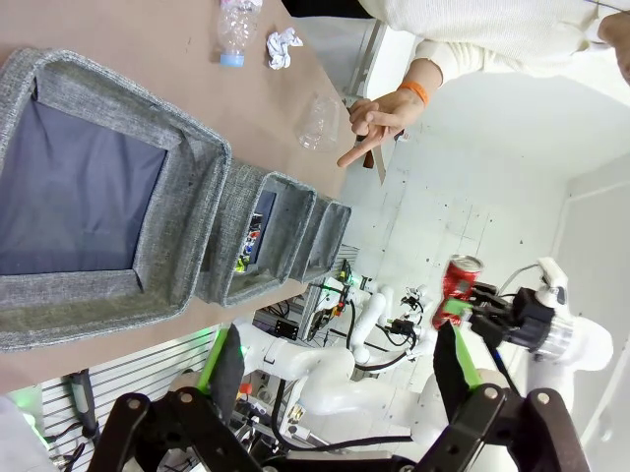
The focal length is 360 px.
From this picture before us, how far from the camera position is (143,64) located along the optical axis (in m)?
0.321

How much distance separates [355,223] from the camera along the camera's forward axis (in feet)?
12.995

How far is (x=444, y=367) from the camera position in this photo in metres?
0.124

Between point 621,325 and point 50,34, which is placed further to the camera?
point 621,325

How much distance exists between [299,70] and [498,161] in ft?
11.745

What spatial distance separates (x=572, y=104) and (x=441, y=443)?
282.9 centimetres

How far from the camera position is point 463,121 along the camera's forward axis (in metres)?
3.153

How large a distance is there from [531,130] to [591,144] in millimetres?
584

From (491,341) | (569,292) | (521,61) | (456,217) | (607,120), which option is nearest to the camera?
(491,341)

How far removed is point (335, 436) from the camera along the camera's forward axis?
11.827 ft

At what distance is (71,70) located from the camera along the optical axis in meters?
0.223

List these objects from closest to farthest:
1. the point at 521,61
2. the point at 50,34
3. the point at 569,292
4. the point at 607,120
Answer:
1. the point at 50,34
2. the point at 521,61
3. the point at 607,120
4. the point at 569,292

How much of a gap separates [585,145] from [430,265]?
2057 mm

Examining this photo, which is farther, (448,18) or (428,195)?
(428,195)

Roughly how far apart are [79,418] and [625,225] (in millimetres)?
3186

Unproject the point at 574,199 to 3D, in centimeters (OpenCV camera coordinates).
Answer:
(272.1, -45.8, 311.9)

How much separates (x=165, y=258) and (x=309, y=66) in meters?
0.495

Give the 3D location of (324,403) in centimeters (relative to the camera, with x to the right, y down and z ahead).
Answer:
(1.3, 43.3, 89.1)

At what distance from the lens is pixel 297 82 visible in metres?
0.666

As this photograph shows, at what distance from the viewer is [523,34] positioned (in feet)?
1.757

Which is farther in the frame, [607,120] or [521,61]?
[607,120]

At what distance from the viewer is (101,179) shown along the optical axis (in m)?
0.324

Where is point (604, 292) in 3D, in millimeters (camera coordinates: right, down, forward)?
(2153, 382, 2064)
